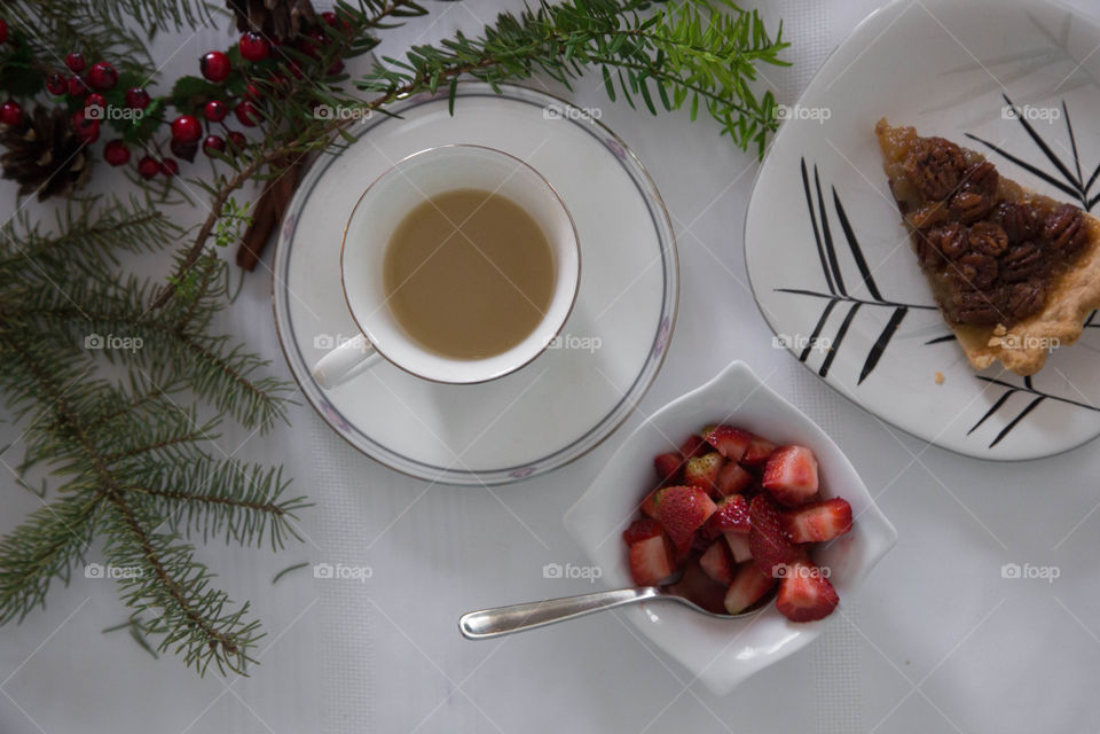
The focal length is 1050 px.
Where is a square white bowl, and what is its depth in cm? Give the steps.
Location: (636, 478)
Opposite edges: (707, 382), (744, 678)
Size in pixels = √((744 - 707)² + (678 - 382)²) = 298 px
Actual size ≈ 10.9 cm
Depth = focal length · actual size / size in pixels = 1050 · 10.9 / 298 = 38.4 cm
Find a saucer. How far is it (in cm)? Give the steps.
Location: (558, 375)
Opposite edges: (324, 416), (651, 182)
Size in pixels = √((651 - 324)² + (416 - 182)²) = 402 px
Actual size ≈ 15.5 cm
Depth = focal length · actual size / size in pixels = 1050 · 15.5 / 402 = 40.5 cm
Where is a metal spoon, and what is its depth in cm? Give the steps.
Location: (568, 611)
Opposite edges: (458, 623), (759, 609)
Size in pixels = √((759 - 458)² + (623 - 609)²) = 301 px
Actual size ≈ 11.3 cm
Depth = focal length · actual size / size in pixels = 1050 · 11.3 / 301 = 39.4 cm
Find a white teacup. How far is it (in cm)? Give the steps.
Location: (377, 239)
Opposite edges: (317, 383), (537, 172)
Size in pixels = √((537 - 317)² + (383 - 172)²) = 305 px
Actual size ≈ 11.0 cm
Depth = focal length · actual size / size in pixels = 1050 · 11.0 / 305 = 37.9 cm
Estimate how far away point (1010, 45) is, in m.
0.414
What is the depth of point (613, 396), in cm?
40.2
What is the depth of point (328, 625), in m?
0.433
